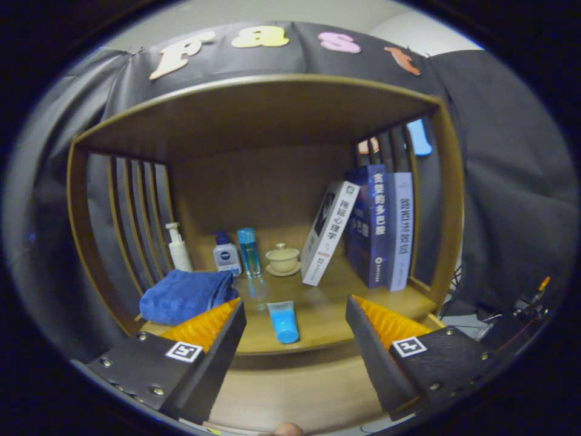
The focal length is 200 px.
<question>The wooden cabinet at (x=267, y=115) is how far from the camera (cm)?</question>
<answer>26.8</answer>
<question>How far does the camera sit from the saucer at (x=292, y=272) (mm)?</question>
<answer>452</answer>
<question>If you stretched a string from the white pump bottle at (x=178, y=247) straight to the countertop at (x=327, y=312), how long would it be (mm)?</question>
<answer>366</answer>
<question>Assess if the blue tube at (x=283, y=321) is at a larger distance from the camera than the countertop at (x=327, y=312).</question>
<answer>no</answer>
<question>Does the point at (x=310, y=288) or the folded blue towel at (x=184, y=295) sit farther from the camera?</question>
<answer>point at (x=310, y=288)</answer>
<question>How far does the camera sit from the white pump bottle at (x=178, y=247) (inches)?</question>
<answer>16.4</answer>
